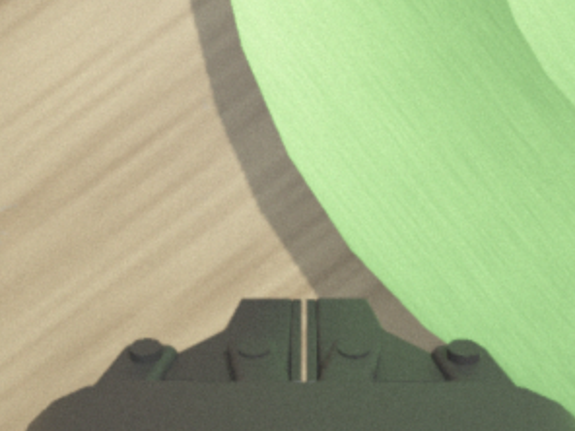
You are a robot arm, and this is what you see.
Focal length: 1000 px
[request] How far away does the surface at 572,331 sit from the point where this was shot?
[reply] ~7.1 inches.
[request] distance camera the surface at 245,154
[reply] ~7.2 inches.
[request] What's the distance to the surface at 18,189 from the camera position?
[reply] ~7.1 inches.
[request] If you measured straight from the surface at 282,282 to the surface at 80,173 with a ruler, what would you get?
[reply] ~1.7 inches.
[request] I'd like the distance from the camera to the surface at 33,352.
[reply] ~7.2 inches.
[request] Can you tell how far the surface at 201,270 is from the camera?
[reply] ~7.3 inches.
